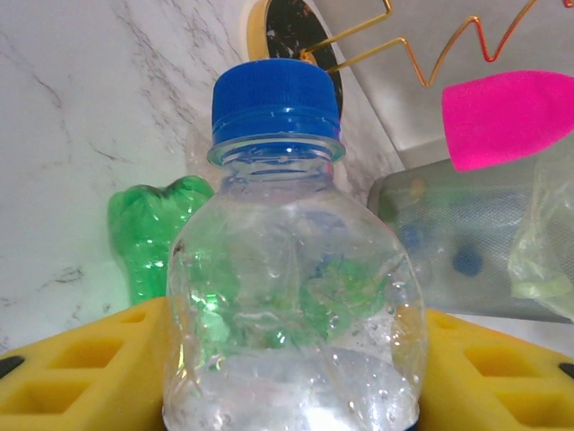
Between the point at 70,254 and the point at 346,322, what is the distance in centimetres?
17.0

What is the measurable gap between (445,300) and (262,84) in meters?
0.46

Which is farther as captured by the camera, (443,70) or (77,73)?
(443,70)

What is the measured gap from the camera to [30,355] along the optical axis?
0.07 meters

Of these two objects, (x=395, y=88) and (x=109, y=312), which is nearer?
(x=109, y=312)

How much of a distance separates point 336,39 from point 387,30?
17.3 cm

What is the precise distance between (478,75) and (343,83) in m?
0.20

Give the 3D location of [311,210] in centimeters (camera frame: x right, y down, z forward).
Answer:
(0.6, -0.1, 7.6)

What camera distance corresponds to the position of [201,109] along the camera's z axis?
0.884 ft

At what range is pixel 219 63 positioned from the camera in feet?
0.96

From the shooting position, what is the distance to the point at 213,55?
0.29 m

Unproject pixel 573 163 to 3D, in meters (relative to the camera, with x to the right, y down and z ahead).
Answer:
(0.287, -0.050, 0.347)

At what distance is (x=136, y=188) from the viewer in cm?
17.8

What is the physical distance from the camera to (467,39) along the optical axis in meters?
0.46

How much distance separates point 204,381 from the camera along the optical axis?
65 mm

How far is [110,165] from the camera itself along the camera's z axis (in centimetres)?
20.6

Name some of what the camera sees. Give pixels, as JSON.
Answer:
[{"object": "clear blue-capped bottle", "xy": [288, 268]}]

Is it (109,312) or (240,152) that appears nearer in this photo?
(240,152)
